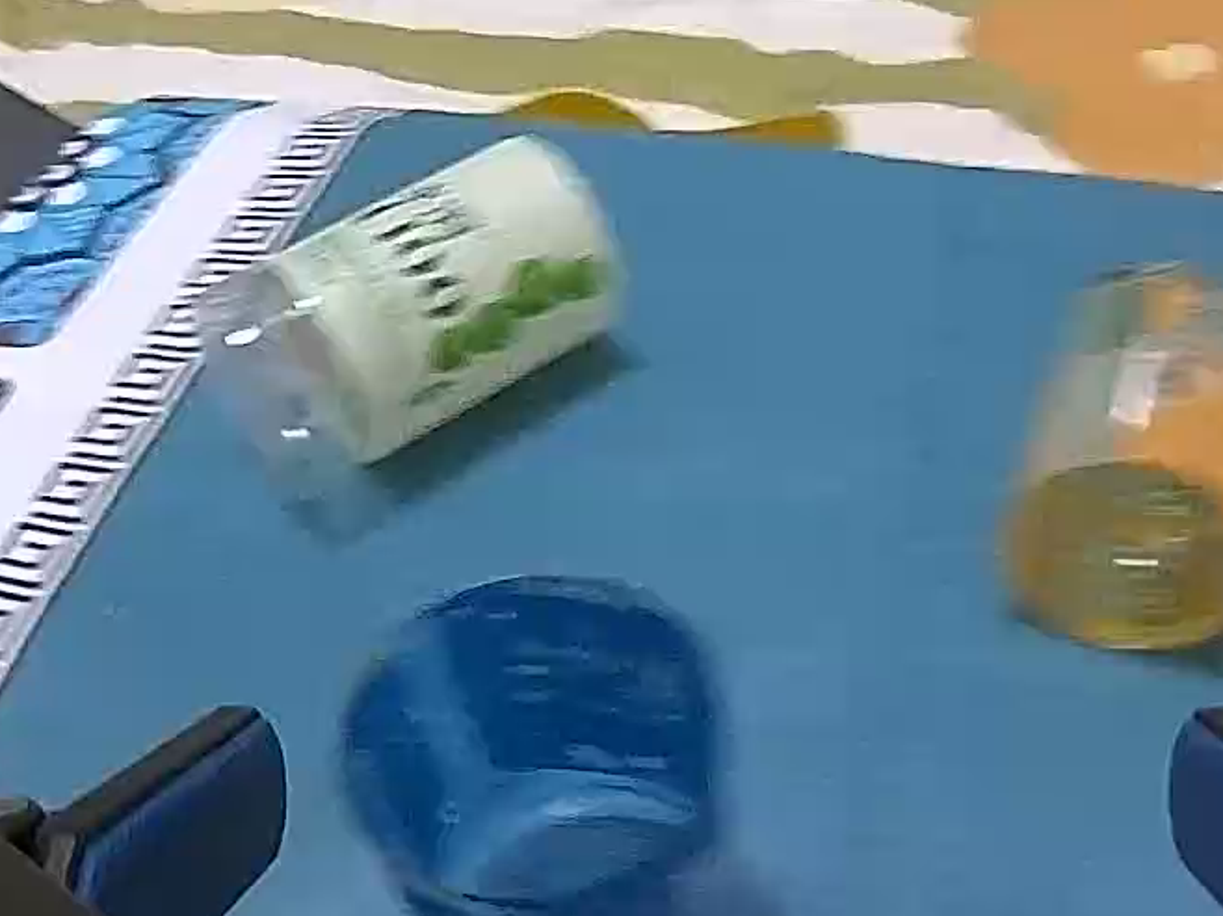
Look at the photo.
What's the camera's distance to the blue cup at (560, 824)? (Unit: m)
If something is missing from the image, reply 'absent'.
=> approx. 0.247 meters
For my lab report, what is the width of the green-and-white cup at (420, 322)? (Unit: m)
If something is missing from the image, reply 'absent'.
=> approx. 0.062 meters
